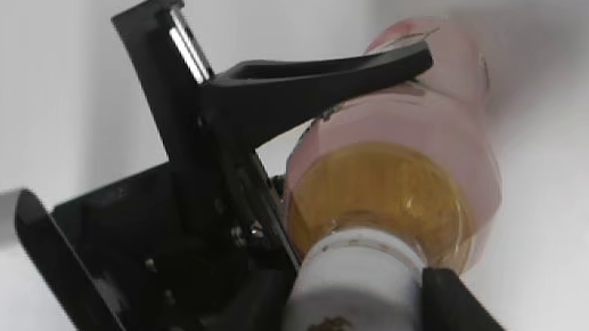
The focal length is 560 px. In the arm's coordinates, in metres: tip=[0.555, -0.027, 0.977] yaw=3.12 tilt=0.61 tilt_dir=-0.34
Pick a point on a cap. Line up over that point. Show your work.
Cap: pixel (351, 328)
Where the gripper would land: (355, 312)
Offset right in the picture ≈ 0.001 m
Offset up in the picture ≈ -0.001 m
Picture right, in the arm's axes = (cos(yaw), sin(yaw)) = (cos(3.12), sin(3.12)) = (-1.000, 0.022)
Picture up, in the arm's axes = (-sin(yaw), cos(yaw)) = (-0.022, -1.000)
Move = offset right · picture right + offset up · picture up = 0.001 · (-1.000, 0.022) + (-0.001) · (-0.022, -1.000) = (-0.001, 0.001) m
New position = tip + move = (0.555, -0.027) + (-0.001, 0.001) = (0.554, -0.026) m
Distance to move = √((-0.001)² + 0.001²) = 0.001 m
Lined up before the move (within 0.02 m)? 0.001 < 0.02, so yes
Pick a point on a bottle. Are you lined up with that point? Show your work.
Bottle: pixel (391, 198)
Where the gripper would land: (355, 312)
Offset right in the picture ≈ -0.009 m (measured in the arm's xy plane; from this camera angle, the point appears right of the landing spot)
Offset up in the picture ≈ 0.018 m
Picture right, in the arm's axes = (cos(yaw), sin(yaw)) = (cos(3.12), sin(3.12)) = (-1.000, 0.022)
Picture up, in the arm's axes = (-sin(yaw), cos(yaw)) = (-0.022, -1.000)
Move = offset right · picture right + offset up · picture up = -0.009 · (-1.000, 0.022) + 0.018 · (-0.022, -1.000) = (0.009, -0.018) m
New position = tip + move = (0.555, -0.027) + (0.009, -0.018) = (0.564, -0.045) m
Distance to move = √(0.009² + (-0.018)²) = 0.02012 m
Lined up (within 0.02 m)? 0.02012 ≥ 0.02, so no
